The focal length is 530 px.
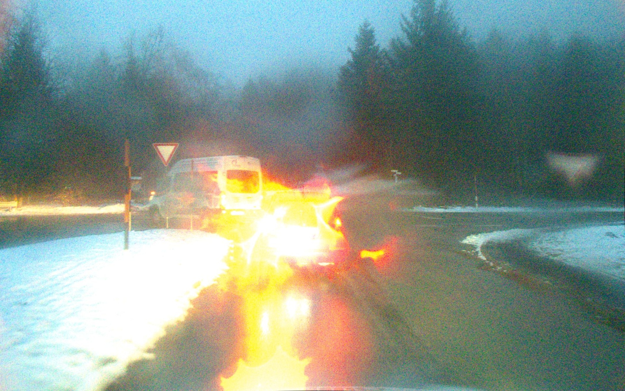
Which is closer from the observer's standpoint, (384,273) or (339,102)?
(384,273)

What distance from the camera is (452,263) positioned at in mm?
11586

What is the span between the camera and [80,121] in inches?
1476

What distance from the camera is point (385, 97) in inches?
1978

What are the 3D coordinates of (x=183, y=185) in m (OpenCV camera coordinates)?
(-4.46, -0.20, 17.49)

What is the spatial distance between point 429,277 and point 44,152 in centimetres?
3241

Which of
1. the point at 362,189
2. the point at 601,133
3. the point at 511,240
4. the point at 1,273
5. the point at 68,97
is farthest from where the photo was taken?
the point at 362,189

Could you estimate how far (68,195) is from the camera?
38107mm

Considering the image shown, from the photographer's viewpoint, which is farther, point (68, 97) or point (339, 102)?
point (339, 102)

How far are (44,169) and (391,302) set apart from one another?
33882 millimetres

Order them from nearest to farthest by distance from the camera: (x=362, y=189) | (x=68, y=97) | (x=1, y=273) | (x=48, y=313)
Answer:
1. (x=48, y=313)
2. (x=1, y=273)
3. (x=68, y=97)
4. (x=362, y=189)

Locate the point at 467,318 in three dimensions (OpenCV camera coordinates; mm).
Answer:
(1900, 1522, 6665)

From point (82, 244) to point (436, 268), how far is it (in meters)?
8.00

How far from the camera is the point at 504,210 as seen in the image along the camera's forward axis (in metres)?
36.5

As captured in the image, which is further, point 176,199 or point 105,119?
point 105,119

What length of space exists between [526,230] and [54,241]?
49.8 ft

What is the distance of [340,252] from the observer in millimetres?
9470

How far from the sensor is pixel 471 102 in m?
54.0

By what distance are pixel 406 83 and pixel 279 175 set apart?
43.0m

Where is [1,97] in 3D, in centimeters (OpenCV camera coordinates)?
(-1927, -550, 3208)

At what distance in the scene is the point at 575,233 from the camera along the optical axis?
1768cm

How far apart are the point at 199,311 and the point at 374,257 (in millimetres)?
6514

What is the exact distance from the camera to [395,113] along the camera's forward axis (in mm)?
51991
